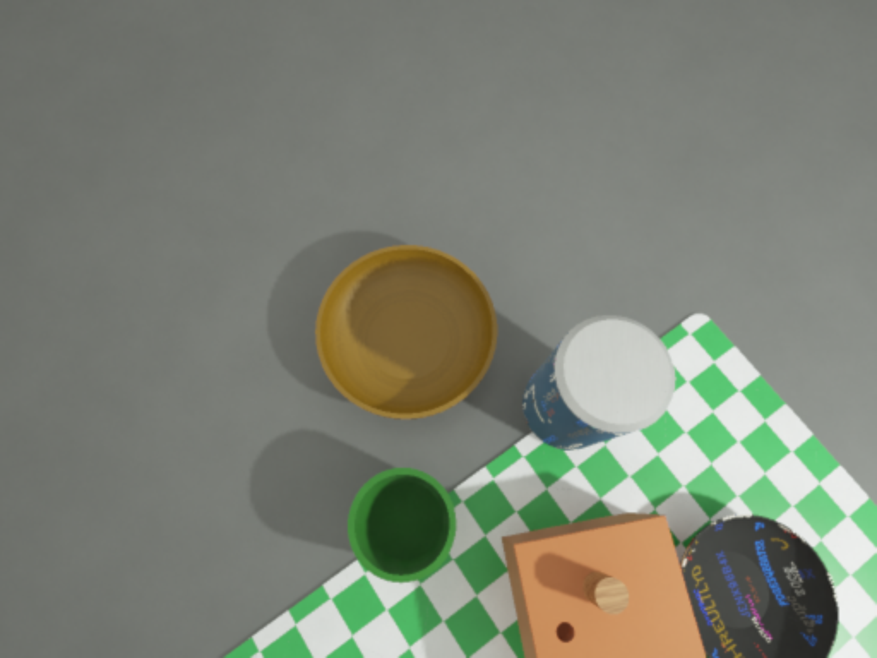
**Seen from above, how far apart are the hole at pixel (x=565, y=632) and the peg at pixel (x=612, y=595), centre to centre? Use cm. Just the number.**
3

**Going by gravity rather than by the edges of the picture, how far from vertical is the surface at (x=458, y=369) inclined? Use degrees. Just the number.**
59

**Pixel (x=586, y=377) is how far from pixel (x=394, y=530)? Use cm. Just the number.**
18

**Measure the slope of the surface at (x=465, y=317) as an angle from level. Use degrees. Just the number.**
32

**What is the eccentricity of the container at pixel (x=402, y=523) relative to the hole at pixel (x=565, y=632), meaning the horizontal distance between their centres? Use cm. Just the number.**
11

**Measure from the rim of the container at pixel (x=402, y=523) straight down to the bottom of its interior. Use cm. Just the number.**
5

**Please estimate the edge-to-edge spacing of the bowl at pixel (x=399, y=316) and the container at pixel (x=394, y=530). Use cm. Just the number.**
4

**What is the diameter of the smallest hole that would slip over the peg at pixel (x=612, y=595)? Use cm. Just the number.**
2

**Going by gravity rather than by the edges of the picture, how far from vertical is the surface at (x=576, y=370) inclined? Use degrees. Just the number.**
90

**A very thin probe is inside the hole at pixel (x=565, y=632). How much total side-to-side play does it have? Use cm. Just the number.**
1

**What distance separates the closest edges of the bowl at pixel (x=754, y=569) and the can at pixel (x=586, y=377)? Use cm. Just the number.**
8

